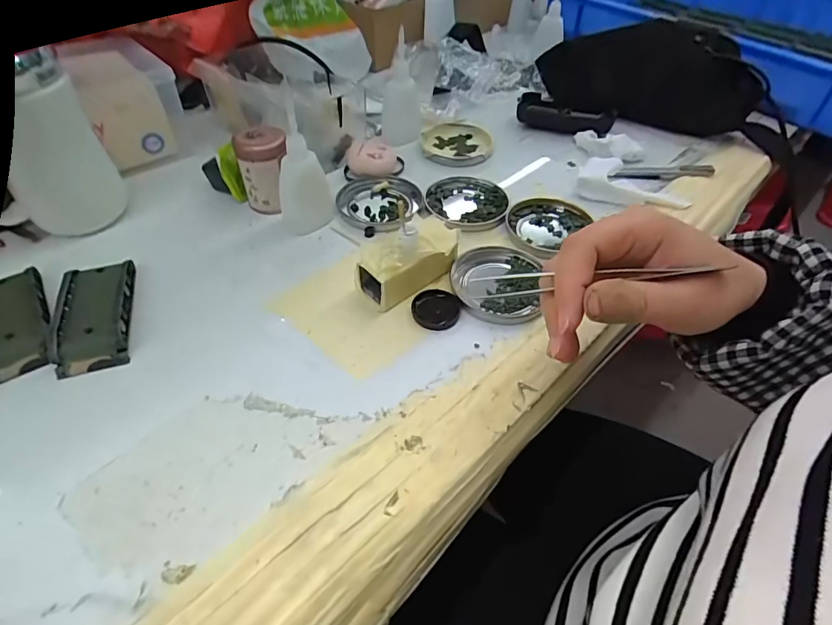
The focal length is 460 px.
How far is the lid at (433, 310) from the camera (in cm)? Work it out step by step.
Endpoints: (411, 310), (461, 310)
Physical size ≈ 3.7 cm
Size in the image = 461 - 411 = 50 px
Depth = focal length * physical size / size in the image = 460 * 3.7 / 50 = 34.0 cm
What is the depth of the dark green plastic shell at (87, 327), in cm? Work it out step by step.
Endpoints: (131, 260), (58, 378)
Physical size ≈ 9.9 cm
Size in the image = sqrt((131 - 58)^2 + (378 - 260)^2) = 139 px
Depth = focal length * physical size / size in the image = 460 * 9.9 / 139 = 32.8 cm
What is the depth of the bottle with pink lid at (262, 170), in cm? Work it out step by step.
Endpoints: (260, 125), (260, 213)
Physical size ≈ 7.8 cm
Size in the image = 213 - 125 = 88 px
Depth = focal length * physical size / size in the image = 460 * 7.8 / 88 = 40.8 cm
